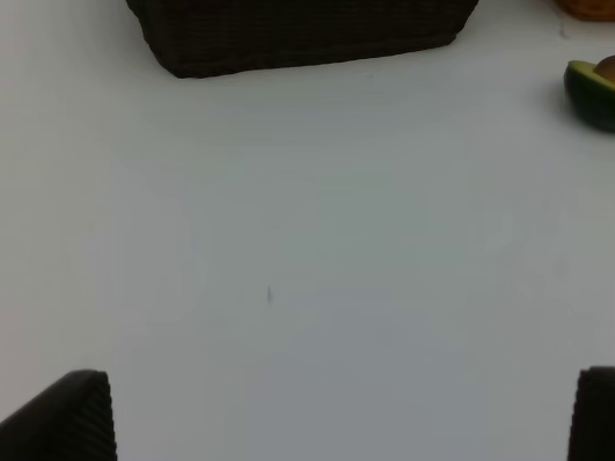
[INFO] the dark basket seen at <293, 20> depth (from camera) (centimeters): 50.1
[INFO] deeper of pixel <520, 381> and pixel <99, 7>: pixel <99, 7>
[INFO] dist the dark basket seen at <293, 20> to pixel <381, 421> (centimeters): 28.3
[INFO] depth order pixel <60, 188> vs pixel <381, 421> - farther: pixel <60, 188>
[INFO] pixel <606, 73> distance from lens (centimeters): 50.6
[INFO] true distance pixel <60, 188> to pixel <609, 159> (centimeters): 38.9
[INFO] pixel <518, 29> distance from viewpoint (centimeters): 59.8
[INFO] camera depth of pixel <609, 159> (centimeters): 51.6
